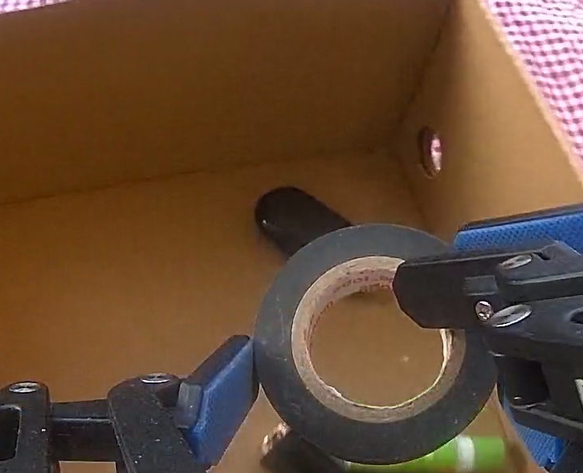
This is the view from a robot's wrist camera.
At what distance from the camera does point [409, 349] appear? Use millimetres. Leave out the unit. 246
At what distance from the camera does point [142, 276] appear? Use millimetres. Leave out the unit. 251
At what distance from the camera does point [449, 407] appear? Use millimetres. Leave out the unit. 130
